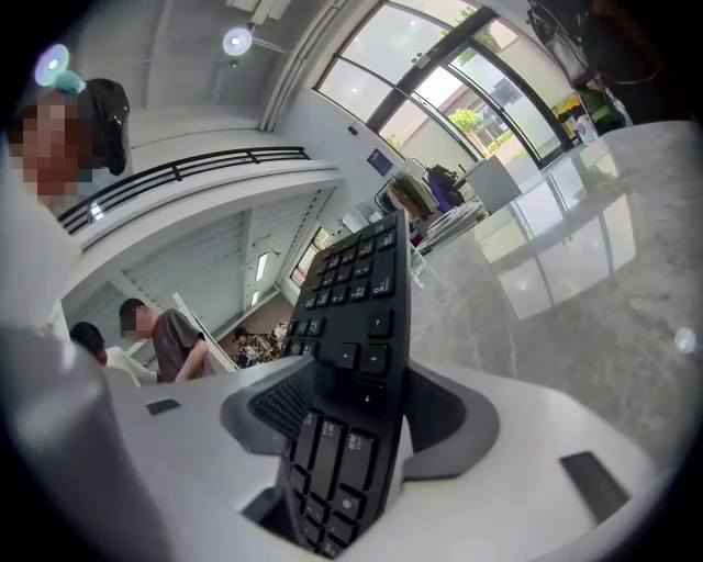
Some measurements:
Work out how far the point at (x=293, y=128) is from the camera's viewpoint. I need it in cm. The depth of the point at (x=293, y=128) is 310.4 cm.
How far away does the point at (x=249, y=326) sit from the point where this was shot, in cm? The point at (x=249, y=326) appears at a camera distance of 529.9 cm.
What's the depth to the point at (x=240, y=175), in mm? The point at (x=240, y=175) lies at roughly 1744 mm from the camera.
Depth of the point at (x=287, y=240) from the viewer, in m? In camera coordinates, the point at (x=287, y=240) has a depth of 4.698 m.
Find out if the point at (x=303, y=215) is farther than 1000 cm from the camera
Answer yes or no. No
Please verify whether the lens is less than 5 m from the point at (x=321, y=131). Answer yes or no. Yes
